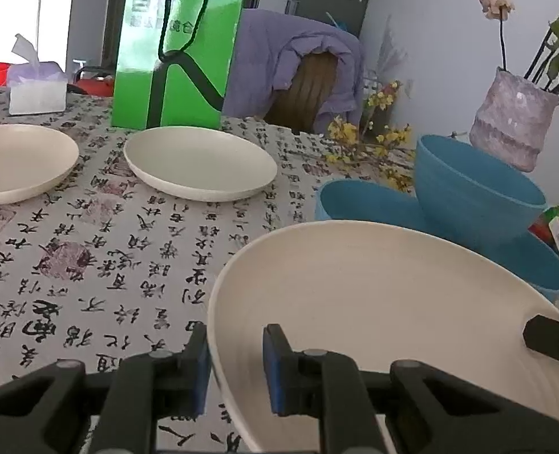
[request] what is distance of pixel <203, 217> to the camera
Measure in mm. Roughly is fine. Leave out the unit.
[reply] 491
[request] How far into the scene is pixel <545, 20>, counting from the camera (mm)? Roughly is fine. Leave out the unit.
[reply] 1062
[request] How far from the camera would you say the tissue box at <39, 88> is (mm)? Roughly is fine. Leave out the unit.
[reply] 622
[request] Where along the depth axis is the green paper bag at <178, 51>, counting from the camera (mm)? Roughly is fine. Leave out the unit.
[reply] 613
[request] Figure out whether pixel <454, 384> or pixel <27, 10> is nearer the camera.
[reply] pixel <454, 384>
[request] Which is closer to where the photo was taken from, pixel <100, 452> or pixel <373, 3>?
[reply] pixel <100, 452>
[request] how about pixel <153, 13>, is it farther than 740mm from the camera
Reply YES or NO.
[reply] NO.
